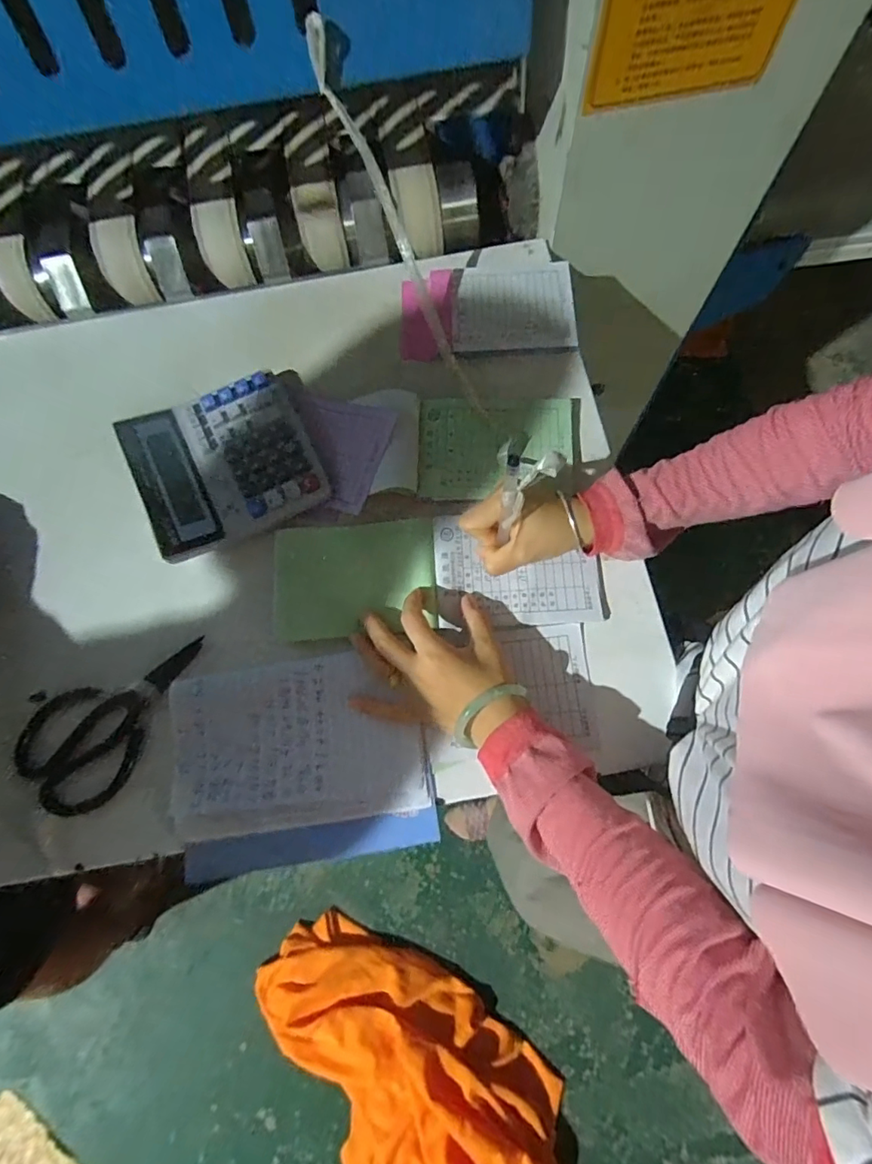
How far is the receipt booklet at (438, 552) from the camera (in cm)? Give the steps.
Edges: (274, 588), (599, 565)
Actual size ≈ 29.5 cm
Size in the image = √((599 - 274)² + (588 - 565)²) = 326 px
Focal length ≈ 500 px
Distance = focal length · actual size / size in the image = 500 · 29.5 / 326 = 45.2 cm
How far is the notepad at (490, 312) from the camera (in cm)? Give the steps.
Edges: (401, 320), (574, 306)
Actual size ≈ 18.2 cm
Size in the image = √((574 - 401)² + (320 - 306)²) = 174 px
Distance = focal length · actual size / size in the image = 500 · 18.2 / 174 = 52.3 cm
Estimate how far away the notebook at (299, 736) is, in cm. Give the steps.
Edges: (172, 772), (422, 736)
Actual size ≈ 21.3 cm
Size in the image = √((422 - 172)² + (772 - 736)²) = 253 px
Distance = focal length · actual size / size in the image = 500 · 21.3 / 253 = 42.1 cm
